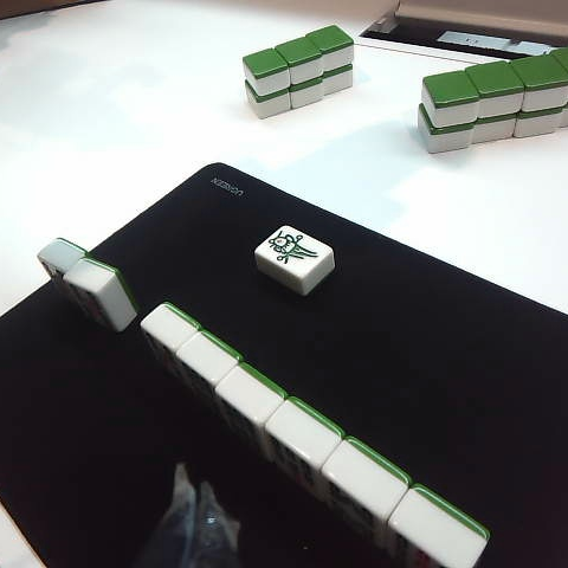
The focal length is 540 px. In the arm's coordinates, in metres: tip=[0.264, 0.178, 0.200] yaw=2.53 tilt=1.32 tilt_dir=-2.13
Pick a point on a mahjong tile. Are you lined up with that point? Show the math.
Mahjong tile: pixel (295, 256)
Spot straight below the gripper: below the image
Gap right in the image ≈ 0.010 m
Gap up in the image ≈ 0.216 m
Image right, in the arm's axes = (cos(yaw), sin(yaw)) = (cos(2.53), sin(2.53)) = (-0.819, 0.574)
Image up, in the arm's axes = (-sin(yaw), cos(yaw)) = (-0.574, -0.819)
Move = gap right × image right + gap up × image up = 0.010 × (-0.819, 0.574) + 0.216 × (-0.574, -0.819) = (-0.132, -0.171) m
Goal = tip + move = (0.264, 0.178) + (-0.132, -0.171) = (0.132, 0.007) m
Distance to move = √((-0.132)² + (-0.171)²) = 0.216 m
Lined up (within 0.02 m)? 0.216 ≥ 0.02, so no
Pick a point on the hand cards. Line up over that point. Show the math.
Hand cards: pixel (275, 427)
Spot straight below the gripper: below the image
Gap right in the image ≈ -0.003 m
Gap up in the image ≈ 0.084 m
Image right, in the arm's axes = (cos(yaw), sin(yaw)) = (cos(2.53), sin(2.53)) = (-0.819, 0.574)
Image up, in the arm's axes = (-sin(yaw), cos(yaw)) = (-0.574, -0.819)
Move = gap right × image right + gap up × image up = -0.003 × (-0.819, 0.574) + 0.084 × (-0.574, -0.819) = (-0.046, -0.071) m
Goal = tip + move = (0.264, 0.178) + (-0.046, -0.071) = (0.218, 0.107) m
Distance to move = √((-0.046)² + (-0.071)²) = 0.085 m
Lined up before moving (within 0.02 m)? 0.085 ≥ 0.02, so no
